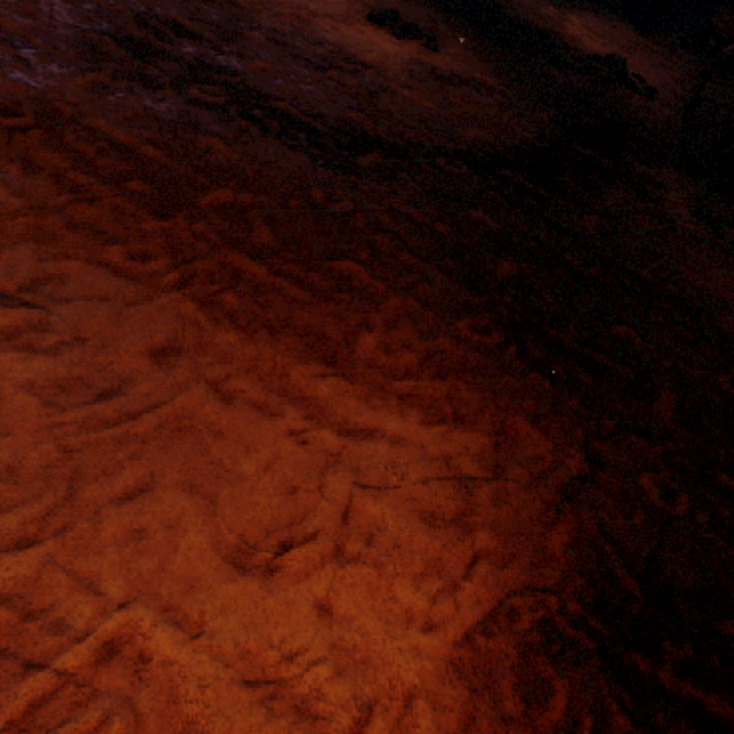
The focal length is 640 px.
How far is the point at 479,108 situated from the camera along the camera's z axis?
4.34m

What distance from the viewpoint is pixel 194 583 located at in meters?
1.79

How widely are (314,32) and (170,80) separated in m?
1.43

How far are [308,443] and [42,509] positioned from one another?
74cm

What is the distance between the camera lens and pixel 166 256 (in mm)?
2542

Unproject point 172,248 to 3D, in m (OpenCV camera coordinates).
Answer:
(-0.74, -0.48, 2.58)

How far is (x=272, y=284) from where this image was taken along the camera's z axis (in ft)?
8.43

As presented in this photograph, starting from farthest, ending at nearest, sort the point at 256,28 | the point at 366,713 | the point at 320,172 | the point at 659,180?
the point at 659,180 > the point at 256,28 > the point at 320,172 > the point at 366,713

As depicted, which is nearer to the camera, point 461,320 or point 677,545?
point 677,545

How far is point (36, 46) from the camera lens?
3.21 meters

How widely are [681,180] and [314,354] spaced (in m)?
3.68

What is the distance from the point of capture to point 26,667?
5.26ft

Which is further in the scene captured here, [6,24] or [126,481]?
[6,24]

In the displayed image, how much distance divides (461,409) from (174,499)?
3.44 ft

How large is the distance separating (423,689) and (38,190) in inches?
87.4

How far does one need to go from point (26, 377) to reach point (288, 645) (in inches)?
42.9

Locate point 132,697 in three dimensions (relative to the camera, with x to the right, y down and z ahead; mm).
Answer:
(-512, 731, 1610)

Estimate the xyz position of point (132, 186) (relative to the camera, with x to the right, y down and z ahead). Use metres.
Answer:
(-0.95, -0.76, 2.71)

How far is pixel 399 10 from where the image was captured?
518 centimetres

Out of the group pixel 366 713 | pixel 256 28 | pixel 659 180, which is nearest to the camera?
pixel 366 713

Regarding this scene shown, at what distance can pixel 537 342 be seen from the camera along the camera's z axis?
2821 mm

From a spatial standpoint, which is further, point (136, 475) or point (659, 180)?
point (659, 180)

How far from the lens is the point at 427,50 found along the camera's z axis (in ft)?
15.6
